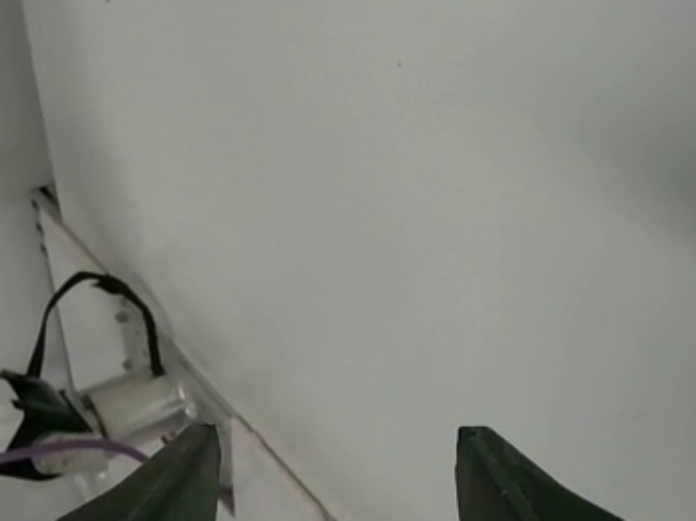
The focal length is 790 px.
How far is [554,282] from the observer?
1.030 feet

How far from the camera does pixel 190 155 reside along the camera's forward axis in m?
0.546

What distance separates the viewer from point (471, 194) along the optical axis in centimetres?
33.7

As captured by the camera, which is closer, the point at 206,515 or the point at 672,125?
the point at 206,515

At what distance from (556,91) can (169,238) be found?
0.402 metres

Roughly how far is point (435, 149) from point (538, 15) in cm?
8.0

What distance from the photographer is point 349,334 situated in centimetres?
45.1

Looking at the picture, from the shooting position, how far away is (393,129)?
0.366m

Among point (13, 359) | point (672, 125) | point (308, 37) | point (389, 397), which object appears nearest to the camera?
point (672, 125)

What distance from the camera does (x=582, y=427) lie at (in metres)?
0.324

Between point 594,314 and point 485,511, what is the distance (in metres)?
0.200

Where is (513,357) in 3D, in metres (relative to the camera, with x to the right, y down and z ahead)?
(0.073, 0.043, 0.346)

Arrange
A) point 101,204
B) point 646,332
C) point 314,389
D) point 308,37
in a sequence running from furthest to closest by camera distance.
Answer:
point 101,204, point 314,389, point 308,37, point 646,332

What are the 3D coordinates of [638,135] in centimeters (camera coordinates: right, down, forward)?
(9.6, -4.1, 26.5)

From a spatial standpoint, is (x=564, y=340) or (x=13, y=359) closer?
(x=564, y=340)

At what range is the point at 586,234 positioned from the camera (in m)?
0.294

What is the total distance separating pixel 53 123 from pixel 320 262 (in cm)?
43.2

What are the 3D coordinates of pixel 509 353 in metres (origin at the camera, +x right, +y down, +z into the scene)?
(0.071, 0.041, 0.347)

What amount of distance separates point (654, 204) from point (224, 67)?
285 millimetres

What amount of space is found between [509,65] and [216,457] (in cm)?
20.9

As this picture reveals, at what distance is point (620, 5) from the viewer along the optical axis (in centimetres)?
25.7

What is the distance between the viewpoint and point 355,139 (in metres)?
0.391
